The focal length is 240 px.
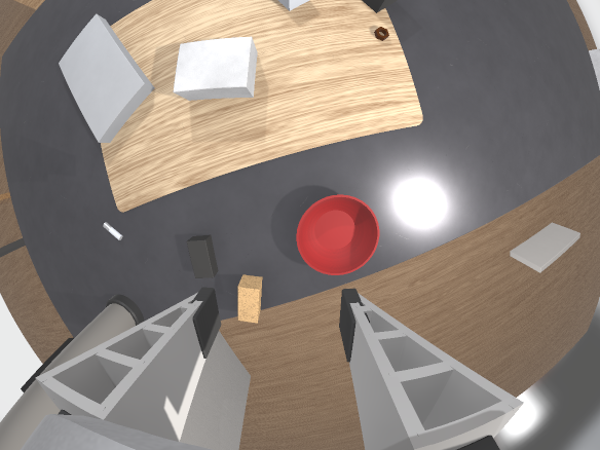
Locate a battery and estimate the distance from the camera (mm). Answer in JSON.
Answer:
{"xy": [112, 231], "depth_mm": 341}

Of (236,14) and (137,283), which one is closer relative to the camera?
(236,14)

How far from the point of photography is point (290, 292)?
38.4 cm

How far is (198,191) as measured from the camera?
33.8cm

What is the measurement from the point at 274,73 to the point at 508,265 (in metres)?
2.07

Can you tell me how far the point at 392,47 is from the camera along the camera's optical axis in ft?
0.93

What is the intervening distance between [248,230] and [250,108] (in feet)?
0.58

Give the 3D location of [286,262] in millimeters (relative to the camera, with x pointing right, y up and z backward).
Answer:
(-21, -57, -370)

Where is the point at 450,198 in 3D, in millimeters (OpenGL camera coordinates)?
(247, 42, -349)

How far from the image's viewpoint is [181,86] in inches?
9.68

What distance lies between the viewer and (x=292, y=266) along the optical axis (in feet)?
1.22

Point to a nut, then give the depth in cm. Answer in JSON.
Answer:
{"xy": [382, 31], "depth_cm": 27.1}

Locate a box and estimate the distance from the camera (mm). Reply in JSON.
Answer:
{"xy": [216, 69], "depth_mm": 242}

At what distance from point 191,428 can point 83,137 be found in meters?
1.20

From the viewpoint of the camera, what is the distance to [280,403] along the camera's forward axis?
1694mm

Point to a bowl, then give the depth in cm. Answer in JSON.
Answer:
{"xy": [337, 234], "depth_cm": 35.5}

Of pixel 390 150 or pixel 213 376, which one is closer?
pixel 390 150

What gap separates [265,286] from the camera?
380 millimetres

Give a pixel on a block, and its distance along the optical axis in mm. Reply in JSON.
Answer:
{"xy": [202, 256], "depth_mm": 336}

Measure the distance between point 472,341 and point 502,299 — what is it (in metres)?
0.45

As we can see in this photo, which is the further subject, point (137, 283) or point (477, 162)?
point (137, 283)

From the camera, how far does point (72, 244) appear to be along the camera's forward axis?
35.5cm
